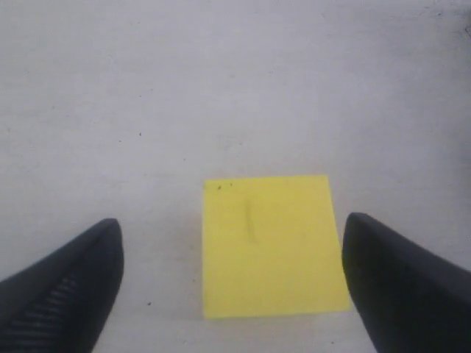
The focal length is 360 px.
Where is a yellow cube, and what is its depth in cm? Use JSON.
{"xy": [272, 262], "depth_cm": 15.0}
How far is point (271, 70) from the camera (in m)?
0.278
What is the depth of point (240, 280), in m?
0.147
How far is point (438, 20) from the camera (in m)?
0.308
